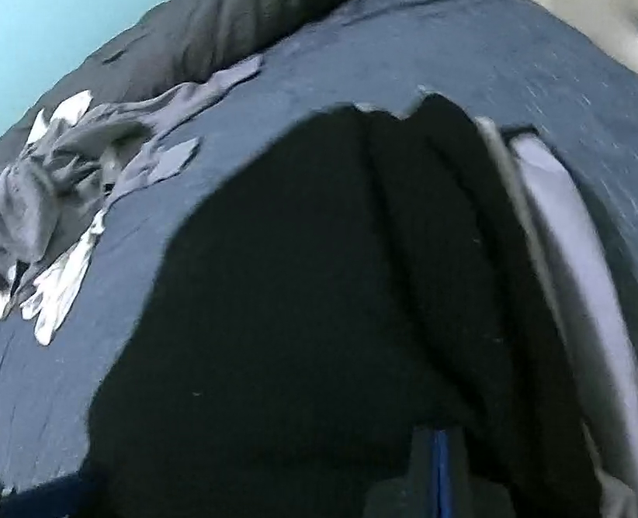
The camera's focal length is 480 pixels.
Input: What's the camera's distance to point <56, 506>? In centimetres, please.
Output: 17.5 cm
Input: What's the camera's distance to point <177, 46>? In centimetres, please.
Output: 83.2 cm
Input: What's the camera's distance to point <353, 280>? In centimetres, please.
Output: 16.4 cm
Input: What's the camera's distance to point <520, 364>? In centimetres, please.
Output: 12.2 cm
